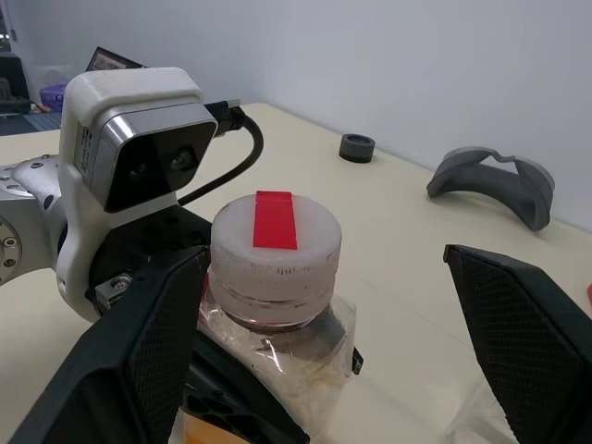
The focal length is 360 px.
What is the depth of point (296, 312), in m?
0.107
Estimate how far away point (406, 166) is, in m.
0.691
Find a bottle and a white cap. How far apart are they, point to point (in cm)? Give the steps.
Bottle: pixel (270, 307), depth ≈ 10.4 cm
White cap: pixel (264, 286), depth ≈ 10.0 cm
Offset across the image ≈ 0.7 cm
Depth offset = 10.4 - 10.0 = 0.4 cm
Distance = √(offset across the image² + depth offset²) = √(0.7² + 0.4²) = 0.8 cm
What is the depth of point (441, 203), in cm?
57.4
